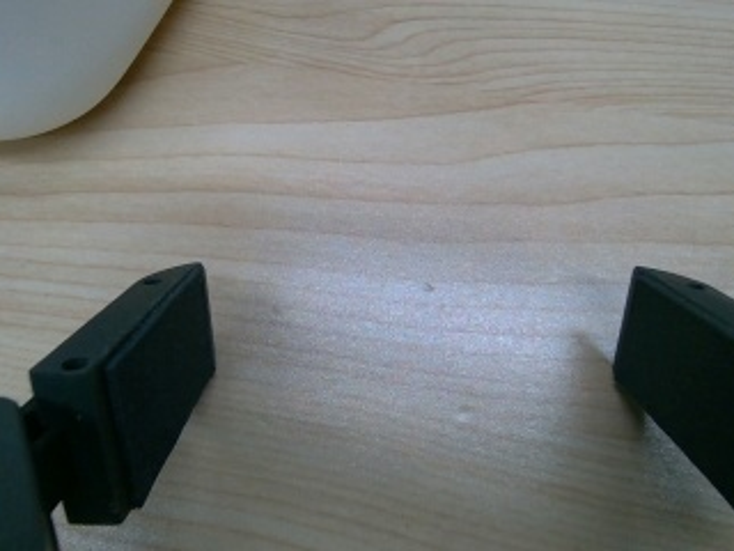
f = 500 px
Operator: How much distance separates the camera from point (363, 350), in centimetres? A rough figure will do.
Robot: 10 centimetres
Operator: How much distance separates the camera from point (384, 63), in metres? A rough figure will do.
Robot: 0.14 metres
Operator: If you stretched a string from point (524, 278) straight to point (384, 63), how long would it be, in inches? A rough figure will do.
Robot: 3 inches
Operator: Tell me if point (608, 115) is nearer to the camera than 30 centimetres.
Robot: Yes
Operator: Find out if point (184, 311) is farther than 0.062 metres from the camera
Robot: Yes
